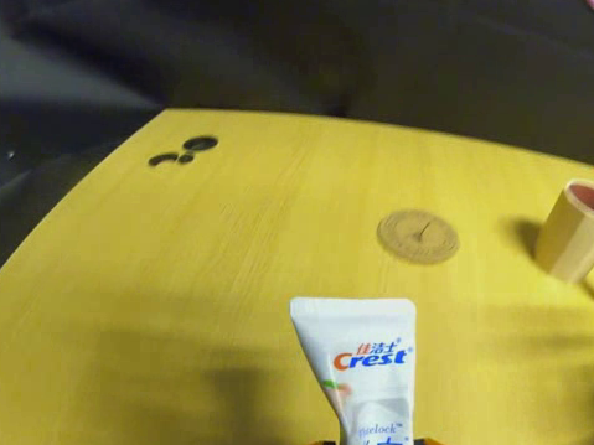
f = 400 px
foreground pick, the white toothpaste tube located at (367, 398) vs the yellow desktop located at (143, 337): the white toothpaste tube
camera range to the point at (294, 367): 11.3 inches
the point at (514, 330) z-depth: 12.0 inches
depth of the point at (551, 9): 15.0 inches
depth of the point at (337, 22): 19.4 inches
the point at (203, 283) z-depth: 14.2 inches
